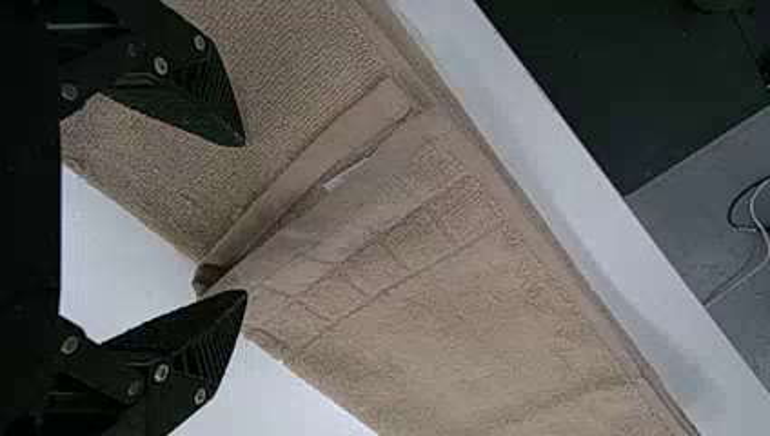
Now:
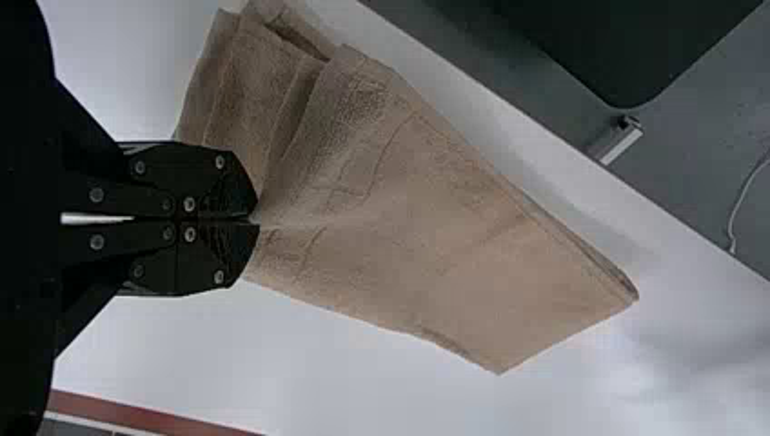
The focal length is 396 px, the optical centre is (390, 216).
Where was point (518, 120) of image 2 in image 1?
[506, 67]
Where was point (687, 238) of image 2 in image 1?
[697, 323]
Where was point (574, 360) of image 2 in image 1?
out of view
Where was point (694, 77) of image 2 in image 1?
[660, 196]
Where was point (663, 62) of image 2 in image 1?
[644, 157]
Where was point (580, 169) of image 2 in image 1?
[578, 175]
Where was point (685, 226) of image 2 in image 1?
[699, 302]
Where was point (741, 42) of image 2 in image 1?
[704, 174]
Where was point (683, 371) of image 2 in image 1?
out of view
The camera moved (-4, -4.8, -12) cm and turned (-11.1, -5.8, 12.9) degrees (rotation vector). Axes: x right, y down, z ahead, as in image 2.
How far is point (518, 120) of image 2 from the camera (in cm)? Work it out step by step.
In image 1: (506, 67)
Lens distortion: small
Corrected for the turn = (506, 67) rotated by (11.1, 5.8, -12.9) degrees = (515, -67)
Shift in y = -67 - 120 = -187 px
Pixels from centre = -67 - 216 = -283 px
Depth = (focal length · move down - pixels from centre · move ahead) / shift = (396 · (-4.8) - (-283) · (-12)) / (-187) = (-1900.8 - 3396) / (-187) = -5296.8 / (-187) = 28.3 cm
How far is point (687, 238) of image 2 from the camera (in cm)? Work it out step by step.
In image 1: (697, 323)
Lens distortion: small
Corrected for the turn = (697, 323) rotated by (11.1, 5.8, -12.9) degrees = (770, 170)
Shift in x = 770 - 687 = 83 px
Pixels from centre = 770 - 390 = 380 px
Depth = (focal length · move right - pixels from centre · move ahead) / shift = (396 · (-4) - 380 · (-12)) / 83 = (-1584 - (-4560)) / 83 = 2976 / 83 = 35.9 cm
